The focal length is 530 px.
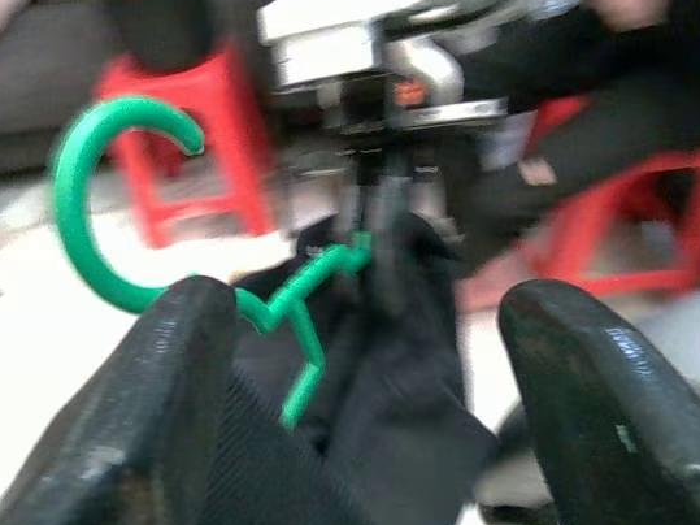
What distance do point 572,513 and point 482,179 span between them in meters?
0.887

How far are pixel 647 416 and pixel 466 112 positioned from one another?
0.222 meters

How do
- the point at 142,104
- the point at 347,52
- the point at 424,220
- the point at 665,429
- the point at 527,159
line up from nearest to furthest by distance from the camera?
the point at 665,429 < the point at 142,104 < the point at 347,52 < the point at 424,220 < the point at 527,159

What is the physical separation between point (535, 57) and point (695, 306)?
2.326 ft

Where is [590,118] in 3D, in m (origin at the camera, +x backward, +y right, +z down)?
(-0.890, 0.403, -0.241)

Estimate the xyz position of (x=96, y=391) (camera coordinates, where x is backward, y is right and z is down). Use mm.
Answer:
(-61, -30, 15)

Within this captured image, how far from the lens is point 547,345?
8.4 centimetres

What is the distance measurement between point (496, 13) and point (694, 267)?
3.125ft

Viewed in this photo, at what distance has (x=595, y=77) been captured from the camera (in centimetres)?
92.7

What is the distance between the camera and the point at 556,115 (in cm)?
96.4

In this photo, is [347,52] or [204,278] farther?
[347,52]

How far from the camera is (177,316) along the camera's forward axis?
7.5 cm

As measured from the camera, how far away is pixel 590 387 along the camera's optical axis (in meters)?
0.071

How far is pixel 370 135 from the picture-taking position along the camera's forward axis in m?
0.251

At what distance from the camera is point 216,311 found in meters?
0.085

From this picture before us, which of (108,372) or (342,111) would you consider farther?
(342,111)

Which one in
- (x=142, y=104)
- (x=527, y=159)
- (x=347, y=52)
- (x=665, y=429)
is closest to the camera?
(x=665, y=429)

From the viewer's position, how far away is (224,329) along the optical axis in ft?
0.288

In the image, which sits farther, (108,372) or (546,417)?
(546,417)

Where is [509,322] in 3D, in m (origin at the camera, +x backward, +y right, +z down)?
(-0.102, 0.031, 0.012)

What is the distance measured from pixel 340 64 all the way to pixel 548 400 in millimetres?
180

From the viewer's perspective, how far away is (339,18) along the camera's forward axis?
212 millimetres
